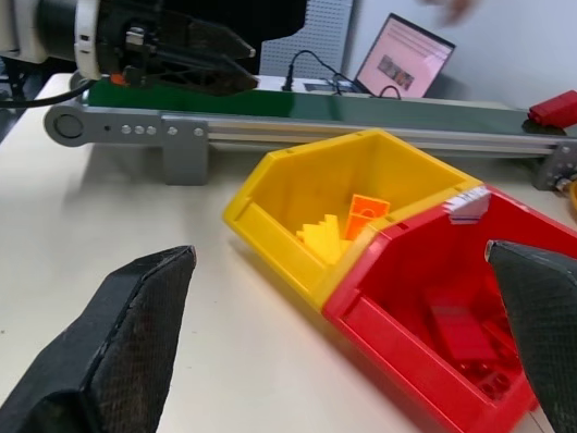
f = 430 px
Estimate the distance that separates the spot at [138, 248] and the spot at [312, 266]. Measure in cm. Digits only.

14.5

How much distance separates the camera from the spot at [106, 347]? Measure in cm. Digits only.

6.3

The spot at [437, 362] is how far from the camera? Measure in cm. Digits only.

22.3

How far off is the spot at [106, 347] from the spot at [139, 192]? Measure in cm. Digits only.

35.8

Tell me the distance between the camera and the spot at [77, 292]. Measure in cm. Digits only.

29.4

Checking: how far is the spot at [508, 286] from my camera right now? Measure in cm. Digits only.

9.4

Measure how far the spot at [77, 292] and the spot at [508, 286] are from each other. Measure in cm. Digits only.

28.0

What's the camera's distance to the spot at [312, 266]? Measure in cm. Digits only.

27.9

